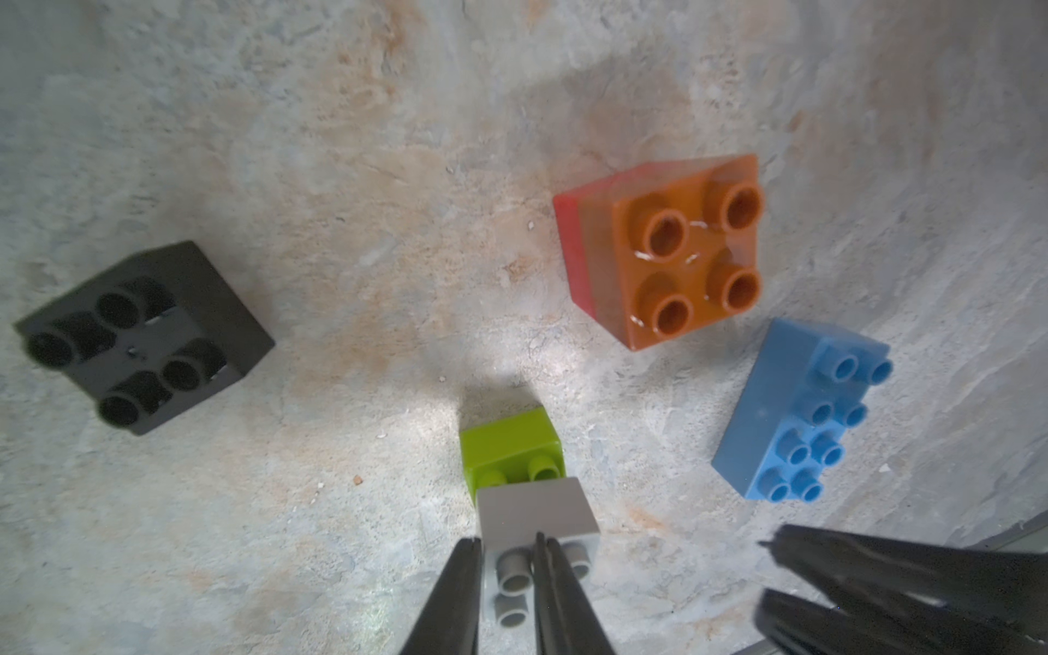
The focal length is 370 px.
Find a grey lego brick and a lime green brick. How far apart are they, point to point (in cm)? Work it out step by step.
Grey lego brick: at (533, 511), depth ≈ 9.8 cm
Lime green brick: at (510, 448), depth ≈ 11.3 cm
Gap across the image ≈ 1.3 cm
Depth gap = 11.3 - 9.8 = 1.5 cm
Total distance = √(gap across the image² + depth gap²) = √(1.3² + 1.5²) = 2.0 cm
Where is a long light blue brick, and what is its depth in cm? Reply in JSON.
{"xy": [794, 413], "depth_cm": 12.6}
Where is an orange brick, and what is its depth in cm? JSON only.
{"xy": [680, 255], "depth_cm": 7.6}
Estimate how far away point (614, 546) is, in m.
0.161
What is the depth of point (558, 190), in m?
0.100
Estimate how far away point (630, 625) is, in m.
0.186
